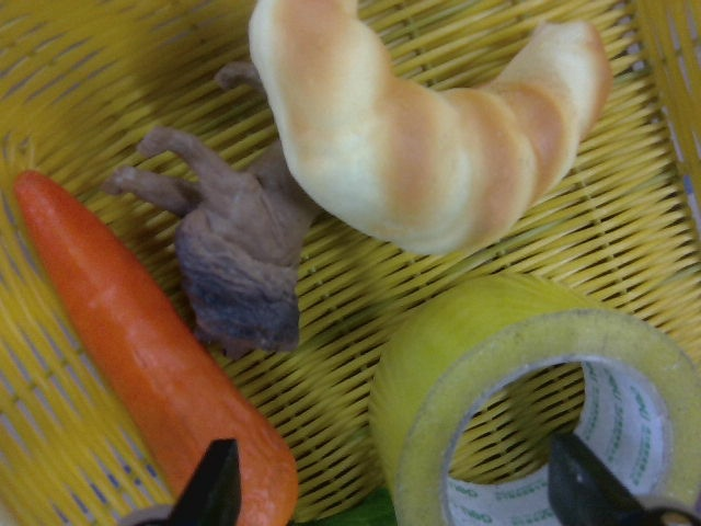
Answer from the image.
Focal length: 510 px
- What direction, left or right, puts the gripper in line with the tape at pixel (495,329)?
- right
